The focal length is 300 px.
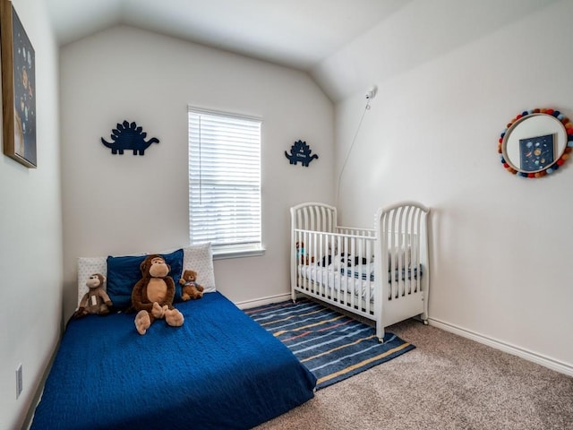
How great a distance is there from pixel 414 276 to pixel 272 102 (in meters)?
2.24

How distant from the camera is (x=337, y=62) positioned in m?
3.13

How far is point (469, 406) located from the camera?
155cm

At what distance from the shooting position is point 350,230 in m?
3.41

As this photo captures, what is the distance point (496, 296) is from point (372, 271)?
0.89 meters

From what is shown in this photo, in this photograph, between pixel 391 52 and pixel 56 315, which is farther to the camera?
pixel 391 52

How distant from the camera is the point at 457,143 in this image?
2.42 meters

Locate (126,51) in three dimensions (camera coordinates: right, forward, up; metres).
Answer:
(-1.33, 2.47, 1.36)

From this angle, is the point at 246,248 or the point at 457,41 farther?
the point at 246,248

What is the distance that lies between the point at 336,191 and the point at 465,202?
1.54 meters

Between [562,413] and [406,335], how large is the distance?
0.99 m

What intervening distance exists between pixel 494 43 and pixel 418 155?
947 mm

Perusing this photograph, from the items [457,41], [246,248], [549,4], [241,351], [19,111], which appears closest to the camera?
[19,111]

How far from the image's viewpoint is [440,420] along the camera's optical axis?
4.76 ft

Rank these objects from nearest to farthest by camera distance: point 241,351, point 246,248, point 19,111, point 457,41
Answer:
1. point 19,111
2. point 241,351
3. point 457,41
4. point 246,248

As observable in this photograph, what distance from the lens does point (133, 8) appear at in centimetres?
227

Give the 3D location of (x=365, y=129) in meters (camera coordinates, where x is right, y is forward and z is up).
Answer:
(0.87, 3.23, 0.93)

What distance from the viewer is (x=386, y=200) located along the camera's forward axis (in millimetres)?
3020

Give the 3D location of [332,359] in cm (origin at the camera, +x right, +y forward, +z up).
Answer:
(32, 203, -99)

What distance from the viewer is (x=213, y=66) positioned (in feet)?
9.39

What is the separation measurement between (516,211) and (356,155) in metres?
1.66

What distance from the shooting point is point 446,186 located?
2.49m

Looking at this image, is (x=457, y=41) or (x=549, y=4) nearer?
(x=549, y=4)
